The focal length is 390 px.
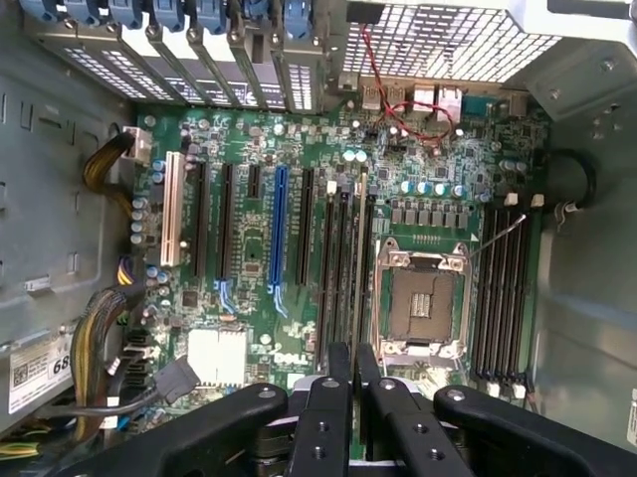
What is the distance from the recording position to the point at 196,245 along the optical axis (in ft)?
0.96

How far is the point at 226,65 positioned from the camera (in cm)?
22.4

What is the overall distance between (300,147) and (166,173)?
0.10 m

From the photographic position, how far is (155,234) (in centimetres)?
30.1

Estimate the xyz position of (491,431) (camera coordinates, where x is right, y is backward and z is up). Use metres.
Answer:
(0.041, -0.091, -0.044)

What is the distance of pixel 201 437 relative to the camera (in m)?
0.08

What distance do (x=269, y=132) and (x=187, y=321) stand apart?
160 mm

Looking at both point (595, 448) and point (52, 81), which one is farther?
point (52, 81)

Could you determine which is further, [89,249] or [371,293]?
[371,293]

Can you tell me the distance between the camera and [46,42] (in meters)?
0.20

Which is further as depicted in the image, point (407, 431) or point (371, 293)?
point (371, 293)

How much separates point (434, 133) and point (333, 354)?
0.729ft

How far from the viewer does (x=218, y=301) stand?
30.6cm

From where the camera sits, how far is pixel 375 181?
0.996 feet

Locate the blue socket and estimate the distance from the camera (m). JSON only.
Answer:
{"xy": [279, 229], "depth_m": 0.298}

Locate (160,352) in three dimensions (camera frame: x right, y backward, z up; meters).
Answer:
(-0.124, -0.307, -0.086)

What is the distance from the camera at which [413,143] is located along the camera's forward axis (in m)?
0.30

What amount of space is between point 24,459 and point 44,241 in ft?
0.47
